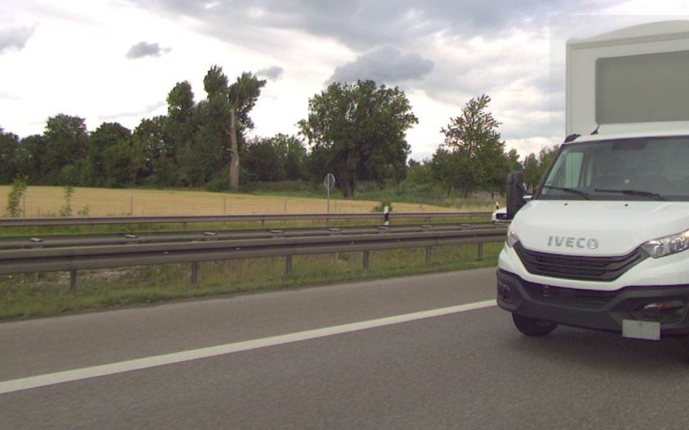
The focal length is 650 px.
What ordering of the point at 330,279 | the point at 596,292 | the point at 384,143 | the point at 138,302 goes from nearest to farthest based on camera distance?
the point at 596,292, the point at 138,302, the point at 330,279, the point at 384,143

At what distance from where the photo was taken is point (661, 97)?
7.92m

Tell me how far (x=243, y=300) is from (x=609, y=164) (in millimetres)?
5149

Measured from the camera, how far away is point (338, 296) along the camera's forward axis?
9723 mm

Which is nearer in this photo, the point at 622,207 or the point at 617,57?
the point at 622,207

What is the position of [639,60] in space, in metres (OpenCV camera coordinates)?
(3.61, -1.84, 8.11)

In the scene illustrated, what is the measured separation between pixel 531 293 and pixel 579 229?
2.68ft

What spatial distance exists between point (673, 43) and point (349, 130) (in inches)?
2609

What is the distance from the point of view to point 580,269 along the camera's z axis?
6326mm

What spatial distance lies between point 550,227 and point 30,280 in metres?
9.77

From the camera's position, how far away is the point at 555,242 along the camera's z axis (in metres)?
6.57

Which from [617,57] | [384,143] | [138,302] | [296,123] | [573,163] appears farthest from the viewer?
[296,123]

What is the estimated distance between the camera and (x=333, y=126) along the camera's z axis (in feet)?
242

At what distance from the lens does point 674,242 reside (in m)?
6.00

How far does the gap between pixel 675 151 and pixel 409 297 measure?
400 centimetres

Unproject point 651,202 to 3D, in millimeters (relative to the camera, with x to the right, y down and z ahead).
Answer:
(2889, -118, 6274)

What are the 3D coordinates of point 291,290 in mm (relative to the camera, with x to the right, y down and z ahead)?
(-843, 1150, 10260)

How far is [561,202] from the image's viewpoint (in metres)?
6.98

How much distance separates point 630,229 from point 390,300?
13.4 ft

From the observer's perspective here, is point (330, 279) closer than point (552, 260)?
No

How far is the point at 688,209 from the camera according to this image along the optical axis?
235 inches

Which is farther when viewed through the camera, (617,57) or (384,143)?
(384,143)

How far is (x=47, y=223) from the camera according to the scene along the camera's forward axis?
22754mm
